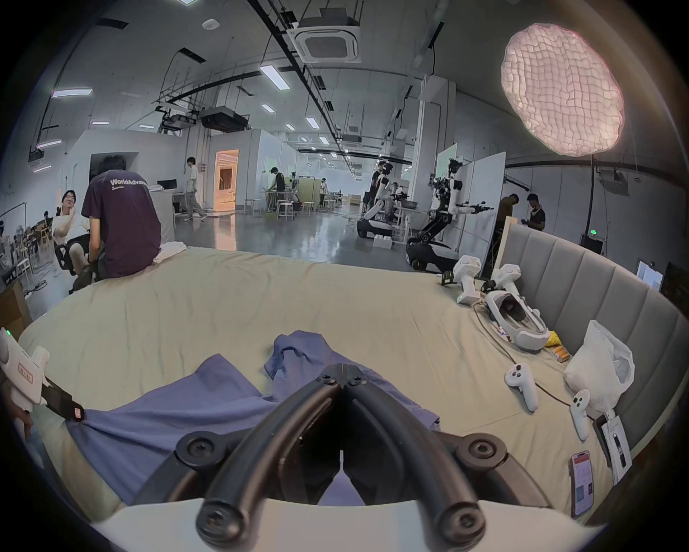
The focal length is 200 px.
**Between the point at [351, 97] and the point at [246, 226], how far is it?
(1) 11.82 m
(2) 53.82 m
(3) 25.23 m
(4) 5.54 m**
4

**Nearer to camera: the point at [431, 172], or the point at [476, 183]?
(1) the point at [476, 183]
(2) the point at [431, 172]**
1

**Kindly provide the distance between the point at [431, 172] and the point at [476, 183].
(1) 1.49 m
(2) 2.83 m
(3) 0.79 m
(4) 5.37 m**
2

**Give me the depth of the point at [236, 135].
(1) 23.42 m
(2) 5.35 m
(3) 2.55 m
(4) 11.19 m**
2

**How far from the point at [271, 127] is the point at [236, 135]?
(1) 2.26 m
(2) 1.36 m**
2

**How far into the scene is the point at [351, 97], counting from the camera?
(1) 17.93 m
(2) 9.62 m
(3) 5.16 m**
3

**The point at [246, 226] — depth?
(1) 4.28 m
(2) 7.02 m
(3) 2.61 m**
1

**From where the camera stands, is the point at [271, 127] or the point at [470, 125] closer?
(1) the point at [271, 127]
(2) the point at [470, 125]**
2

